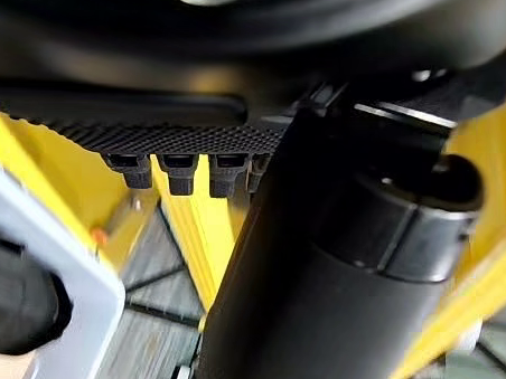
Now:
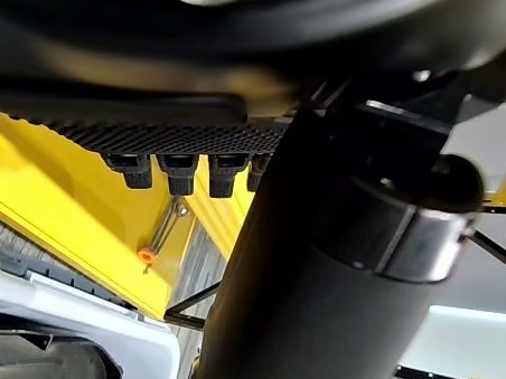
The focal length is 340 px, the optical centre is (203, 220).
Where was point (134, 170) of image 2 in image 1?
on the gripper
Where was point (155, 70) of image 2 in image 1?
on the gripper
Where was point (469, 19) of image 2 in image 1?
on the gripper
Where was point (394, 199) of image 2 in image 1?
on the gripper
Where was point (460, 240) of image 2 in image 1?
on the gripper
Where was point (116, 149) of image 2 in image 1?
on the gripper
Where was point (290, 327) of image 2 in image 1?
on the gripper
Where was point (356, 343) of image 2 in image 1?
on the gripper
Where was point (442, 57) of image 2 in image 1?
on the gripper
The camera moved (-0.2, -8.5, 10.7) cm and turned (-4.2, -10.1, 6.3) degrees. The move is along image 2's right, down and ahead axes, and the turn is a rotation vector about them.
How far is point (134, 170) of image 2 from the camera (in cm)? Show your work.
In image 1: it moves with the camera, so can't triangulate
Estimated depth ≈ 13.7 cm
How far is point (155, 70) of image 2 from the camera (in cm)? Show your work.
In image 1: it moves with the camera, so can't triangulate
Estimated depth ≈ 5.2 cm
